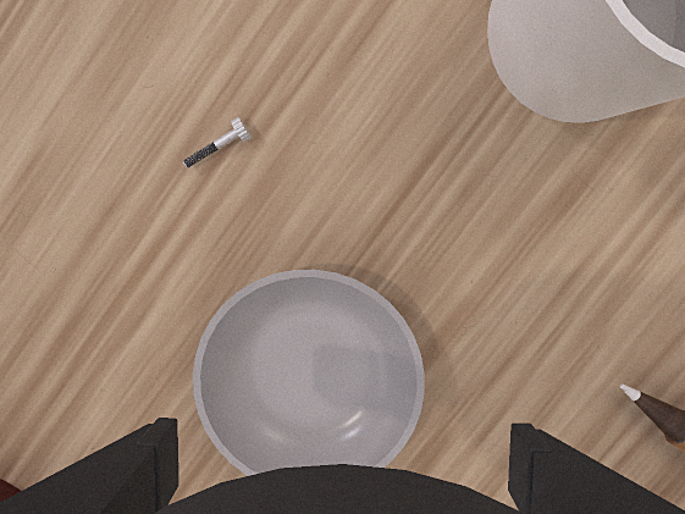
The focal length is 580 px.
Tell me the distance from the viewpoint to the bowl near [308, 375].
roughly 24 cm
Tell me if pixel [138, 280] is nearer to the camera than 60 cm. Reply YES or NO.
YES
How far does the camera sit from the bolt near [220, 142]?
roughly 23 cm
